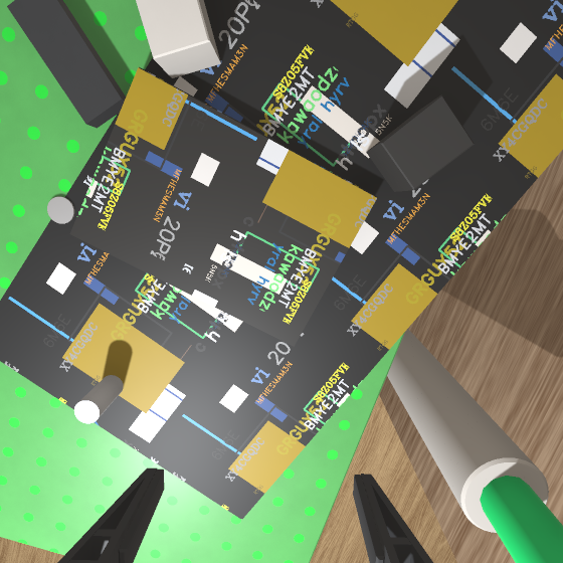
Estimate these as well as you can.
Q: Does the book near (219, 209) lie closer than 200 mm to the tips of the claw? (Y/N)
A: N
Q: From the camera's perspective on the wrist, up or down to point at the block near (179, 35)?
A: In the picture, up.
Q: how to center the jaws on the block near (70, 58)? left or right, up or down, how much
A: It needs 172 mm to the left and 195 mm up.
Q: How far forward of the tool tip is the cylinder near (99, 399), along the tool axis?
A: I'd say 249 mm.
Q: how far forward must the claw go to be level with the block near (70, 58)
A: Around 267 mm to go.
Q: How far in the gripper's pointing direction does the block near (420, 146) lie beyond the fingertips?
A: 225 mm or so.
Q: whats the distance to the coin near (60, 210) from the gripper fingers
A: Approximately 361 mm.
